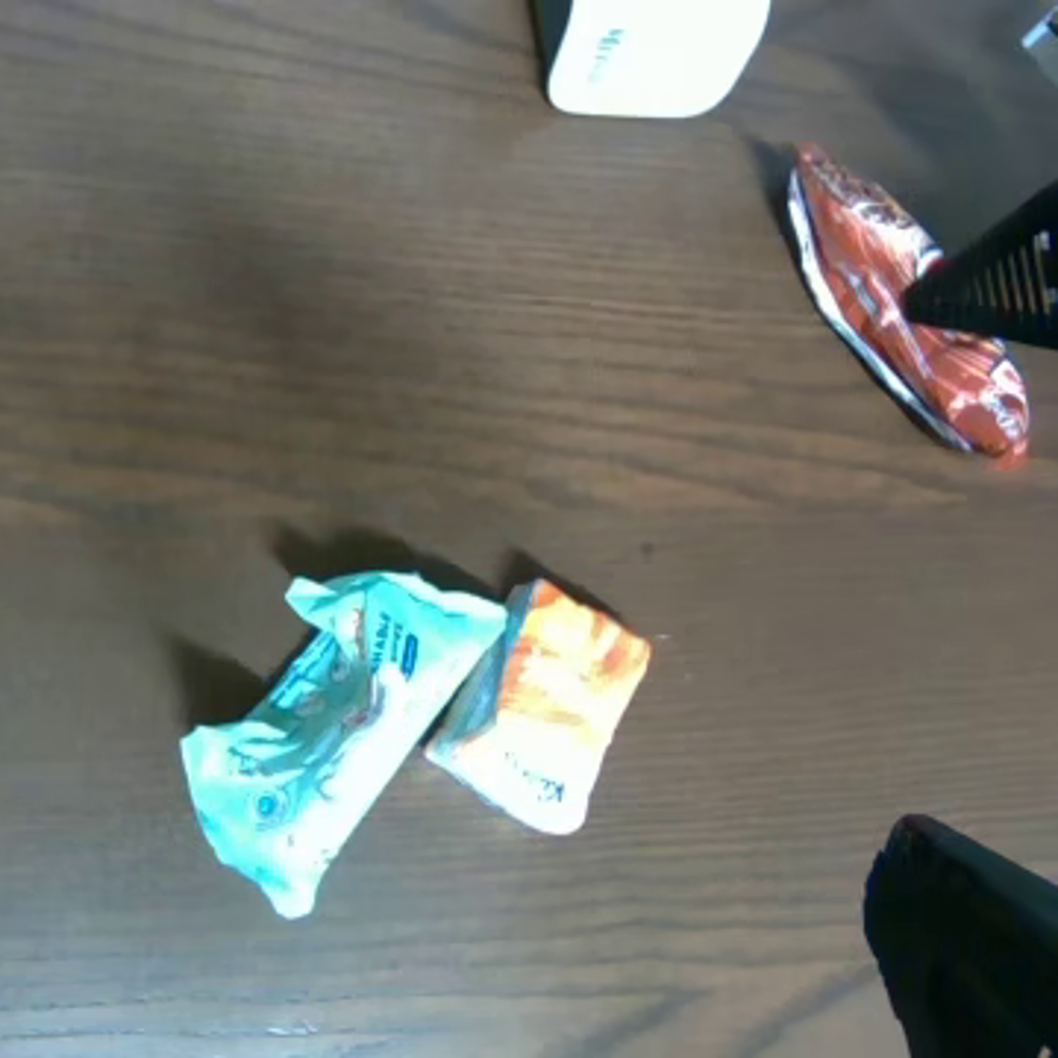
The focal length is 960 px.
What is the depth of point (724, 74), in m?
0.419
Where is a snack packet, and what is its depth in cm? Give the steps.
Location: (289, 768)
Edge pixels: (223, 859), (415, 578)
Size in the image = √((415 - 223)² + (859 - 578)²) = 340 px
Physical size ≈ 10.7 cm
Distance = focal length × physical size / size in the image = 960 × 10.7 / 340 = 30.2 cm
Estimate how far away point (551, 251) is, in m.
0.410
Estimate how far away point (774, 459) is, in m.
0.407
